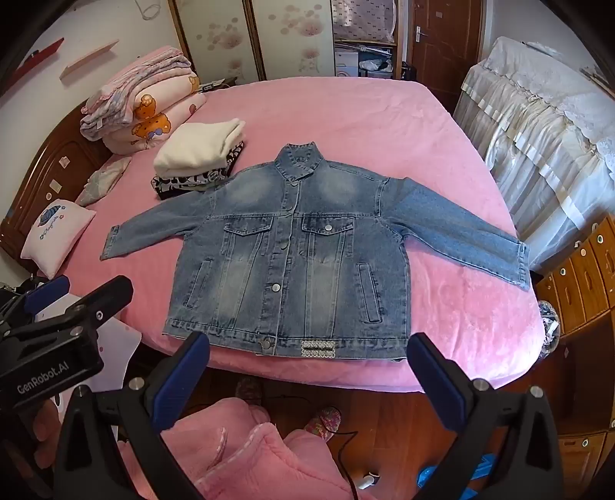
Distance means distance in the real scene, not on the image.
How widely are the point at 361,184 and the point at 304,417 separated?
860 millimetres

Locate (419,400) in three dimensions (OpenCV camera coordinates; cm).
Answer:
(45.7, 55.6, 77.3)

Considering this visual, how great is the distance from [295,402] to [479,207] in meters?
0.951

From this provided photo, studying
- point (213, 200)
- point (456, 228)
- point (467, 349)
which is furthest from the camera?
point (213, 200)

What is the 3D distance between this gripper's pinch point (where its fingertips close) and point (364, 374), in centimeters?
35.5

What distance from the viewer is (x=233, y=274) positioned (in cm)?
51.9

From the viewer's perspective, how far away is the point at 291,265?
0.518 meters

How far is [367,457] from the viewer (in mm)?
677

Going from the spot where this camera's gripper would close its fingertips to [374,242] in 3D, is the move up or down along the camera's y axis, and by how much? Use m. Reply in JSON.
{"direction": "up", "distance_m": 0.087}

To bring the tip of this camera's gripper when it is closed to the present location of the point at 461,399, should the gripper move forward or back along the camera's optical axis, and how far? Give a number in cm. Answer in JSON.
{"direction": "back", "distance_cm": 6.8}

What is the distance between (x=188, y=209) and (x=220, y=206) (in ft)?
0.388

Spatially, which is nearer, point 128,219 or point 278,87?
point 128,219

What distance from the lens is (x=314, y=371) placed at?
0.432 m

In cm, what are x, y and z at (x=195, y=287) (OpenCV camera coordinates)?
(-26.7, 5.6, 51.4)

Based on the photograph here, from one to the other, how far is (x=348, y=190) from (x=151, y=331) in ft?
2.066

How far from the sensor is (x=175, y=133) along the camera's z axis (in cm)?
68.1

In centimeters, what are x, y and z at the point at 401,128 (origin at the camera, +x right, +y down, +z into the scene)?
(37.7, -55.0, 79.0)

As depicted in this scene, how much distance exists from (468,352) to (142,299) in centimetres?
79.0

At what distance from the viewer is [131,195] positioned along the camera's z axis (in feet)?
2.555

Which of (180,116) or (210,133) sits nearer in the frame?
(210,133)

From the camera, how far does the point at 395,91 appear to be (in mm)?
1046

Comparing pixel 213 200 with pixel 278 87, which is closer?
pixel 213 200

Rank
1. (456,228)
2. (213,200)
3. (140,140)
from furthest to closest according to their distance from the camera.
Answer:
(140,140) > (213,200) > (456,228)

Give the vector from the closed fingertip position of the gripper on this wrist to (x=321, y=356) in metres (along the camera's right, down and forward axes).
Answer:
(0.024, 0.138, 0.296)

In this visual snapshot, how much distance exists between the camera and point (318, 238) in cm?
54.5

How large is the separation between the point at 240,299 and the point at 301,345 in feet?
0.544

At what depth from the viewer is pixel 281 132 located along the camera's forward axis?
0.839m
